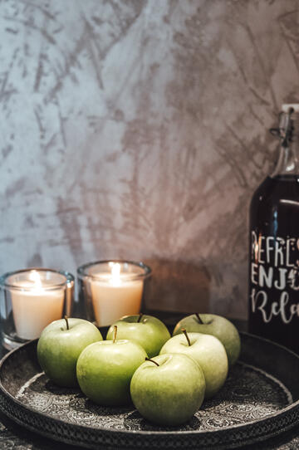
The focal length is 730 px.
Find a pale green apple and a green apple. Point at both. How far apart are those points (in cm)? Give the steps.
Pale green apple: pixel (168, 388), depth: about 71.6 cm
Green apple: pixel (109, 370), depth: about 75.7 cm
Gap across the image: about 6.1 cm
Depth gap = 75.7 - 71.6 = 4.1 cm
Straight-line distance = sqrt(gap across the image^2 + depth gap^2) = sqrt(6.1^2 + 4.1^2) = 7.3 cm
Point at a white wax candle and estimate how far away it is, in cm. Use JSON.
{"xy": [35, 307], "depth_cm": 92.3}
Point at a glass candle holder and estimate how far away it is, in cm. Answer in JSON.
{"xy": [111, 289], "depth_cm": 94.8}
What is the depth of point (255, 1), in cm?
93.7
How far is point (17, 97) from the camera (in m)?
1.059
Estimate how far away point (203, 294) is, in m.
1.027
